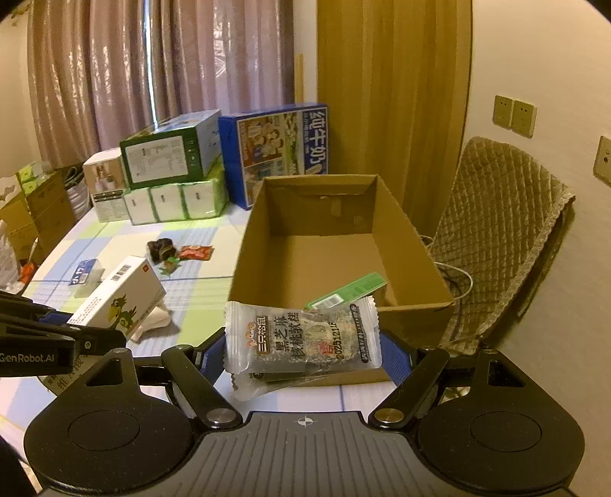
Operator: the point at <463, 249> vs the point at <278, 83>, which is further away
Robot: the point at <278, 83>
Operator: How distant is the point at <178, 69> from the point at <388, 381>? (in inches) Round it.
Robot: 67 inches
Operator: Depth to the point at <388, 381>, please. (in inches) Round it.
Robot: 13 inches
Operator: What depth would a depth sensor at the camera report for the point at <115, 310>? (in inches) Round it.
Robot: 7 inches
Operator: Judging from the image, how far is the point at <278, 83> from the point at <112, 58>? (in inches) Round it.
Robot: 41 inches
